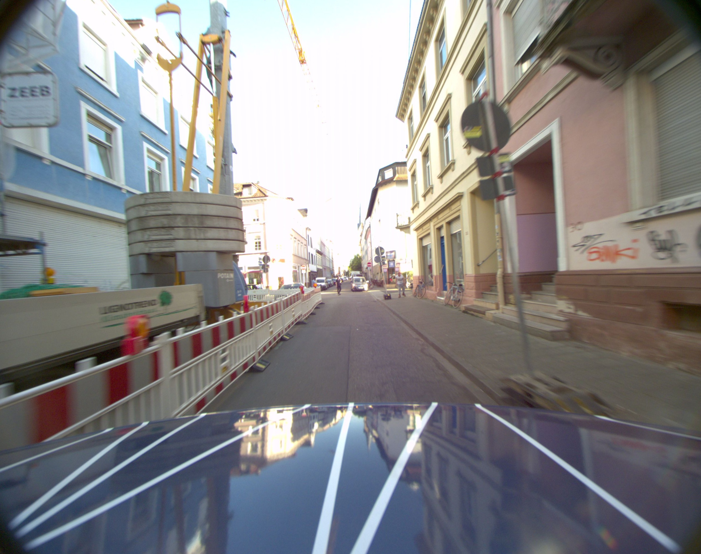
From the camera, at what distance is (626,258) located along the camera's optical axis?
11.5 feet

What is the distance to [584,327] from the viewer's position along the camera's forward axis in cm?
413

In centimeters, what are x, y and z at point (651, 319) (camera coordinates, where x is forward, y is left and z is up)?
(319, -389, -52)

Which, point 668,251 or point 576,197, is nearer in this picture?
point 668,251

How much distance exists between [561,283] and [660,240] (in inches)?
62.1

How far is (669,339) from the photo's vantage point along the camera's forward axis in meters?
3.05

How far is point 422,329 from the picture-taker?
23.6 feet

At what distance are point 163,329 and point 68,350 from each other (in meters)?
1.10

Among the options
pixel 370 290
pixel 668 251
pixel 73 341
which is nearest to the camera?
pixel 73 341

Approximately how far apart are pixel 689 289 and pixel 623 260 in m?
0.81

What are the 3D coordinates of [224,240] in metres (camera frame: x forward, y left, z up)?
(6.18, 3.20, 0.97)

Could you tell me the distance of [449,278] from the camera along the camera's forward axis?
1020 cm

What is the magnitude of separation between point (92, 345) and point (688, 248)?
21.8 feet

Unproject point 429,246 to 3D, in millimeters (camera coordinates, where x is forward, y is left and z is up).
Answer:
(13720, -4332, 1831)

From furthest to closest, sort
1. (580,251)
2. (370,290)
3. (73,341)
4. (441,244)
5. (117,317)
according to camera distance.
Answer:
1. (370,290)
2. (441,244)
3. (580,251)
4. (117,317)
5. (73,341)

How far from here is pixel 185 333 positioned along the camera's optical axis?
154 inches

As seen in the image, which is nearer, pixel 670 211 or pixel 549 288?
pixel 670 211

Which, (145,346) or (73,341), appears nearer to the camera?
(73,341)

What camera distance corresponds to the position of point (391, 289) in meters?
28.5

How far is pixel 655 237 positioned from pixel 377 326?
6.27 m

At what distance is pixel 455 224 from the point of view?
973cm

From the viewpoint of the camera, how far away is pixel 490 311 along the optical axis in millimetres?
6861

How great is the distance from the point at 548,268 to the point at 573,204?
7.09 ft
